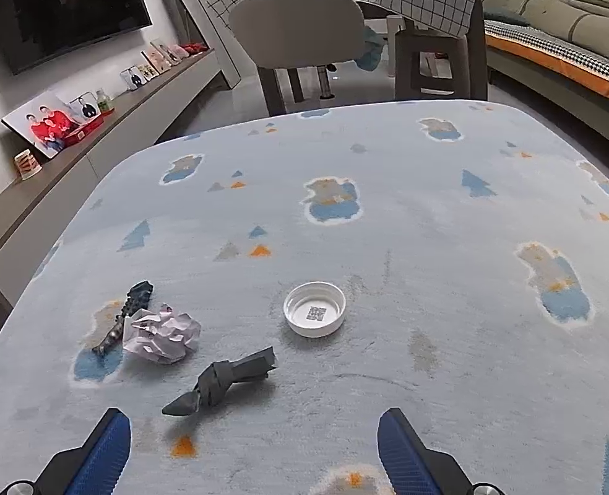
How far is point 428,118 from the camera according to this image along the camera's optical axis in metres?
0.521

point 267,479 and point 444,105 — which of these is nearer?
point 267,479

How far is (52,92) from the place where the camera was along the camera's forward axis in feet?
4.023

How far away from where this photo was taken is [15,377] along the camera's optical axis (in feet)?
0.788

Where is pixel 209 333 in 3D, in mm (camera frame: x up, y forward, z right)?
(-59, 252, -66)

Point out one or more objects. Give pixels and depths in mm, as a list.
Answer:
- white round plastic cap (314, 310): 253 mm
- twisted dark grey wrapper (221, 381): 200 mm

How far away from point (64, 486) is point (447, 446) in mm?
175

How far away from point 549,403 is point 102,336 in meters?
0.319

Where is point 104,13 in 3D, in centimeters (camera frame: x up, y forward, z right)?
(130.8, 153.3, -96.0)

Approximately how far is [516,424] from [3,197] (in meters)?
1.265

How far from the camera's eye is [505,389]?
18.6 centimetres

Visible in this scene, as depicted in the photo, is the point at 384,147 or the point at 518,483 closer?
the point at 518,483

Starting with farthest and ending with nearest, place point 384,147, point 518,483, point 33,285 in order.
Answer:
point 384,147
point 33,285
point 518,483

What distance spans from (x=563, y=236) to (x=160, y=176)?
1.584ft

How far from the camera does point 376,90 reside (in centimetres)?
235.3

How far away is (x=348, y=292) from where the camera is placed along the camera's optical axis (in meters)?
0.264

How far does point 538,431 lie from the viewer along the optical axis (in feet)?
0.528

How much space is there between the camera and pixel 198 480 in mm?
167
